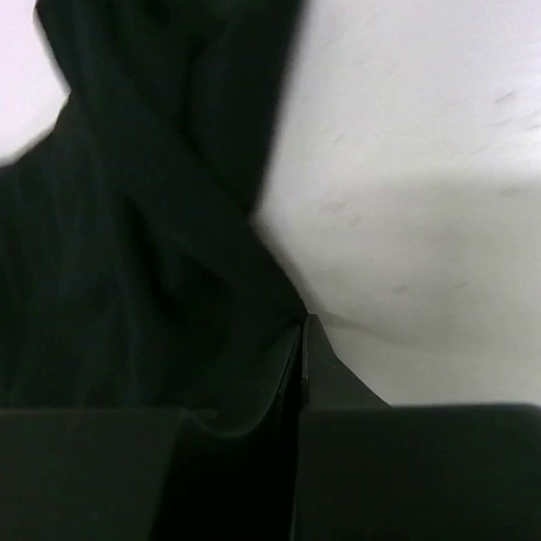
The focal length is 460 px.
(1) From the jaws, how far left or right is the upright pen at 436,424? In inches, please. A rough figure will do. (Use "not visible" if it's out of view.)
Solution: not visible
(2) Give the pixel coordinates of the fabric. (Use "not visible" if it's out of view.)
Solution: 123,241
